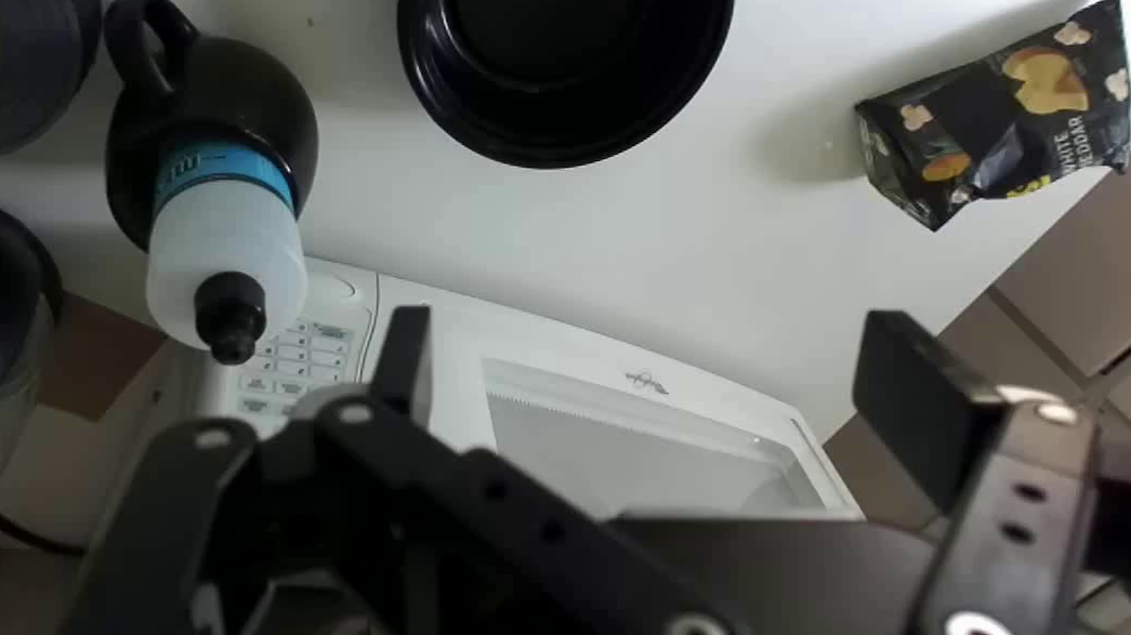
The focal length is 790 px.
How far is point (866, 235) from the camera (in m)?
0.620
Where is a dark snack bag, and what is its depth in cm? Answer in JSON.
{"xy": [1008, 115], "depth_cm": 50.9}
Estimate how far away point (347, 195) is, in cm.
52.2
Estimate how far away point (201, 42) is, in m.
0.411
